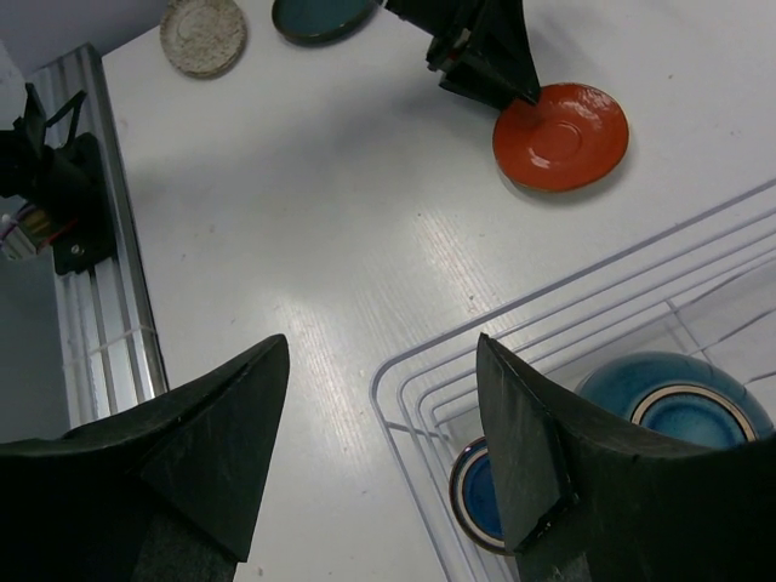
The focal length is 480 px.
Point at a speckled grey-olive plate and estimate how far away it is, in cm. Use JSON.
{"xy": [204, 34], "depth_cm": 62.6}
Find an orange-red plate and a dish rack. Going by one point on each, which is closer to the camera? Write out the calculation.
Orange-red plate: at (560, 136), depth ≈ 43.8 cm
Dish rack: at (406, 400), depth ≈ 38.6 cm
Comparison: 38.6 < 43.8
Closer to the camera: dish rack
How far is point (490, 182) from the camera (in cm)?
44.6
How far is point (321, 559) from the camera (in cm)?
35.3
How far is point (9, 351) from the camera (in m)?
0.503
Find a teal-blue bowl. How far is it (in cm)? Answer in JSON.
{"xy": [673, 400], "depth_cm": 25.6}
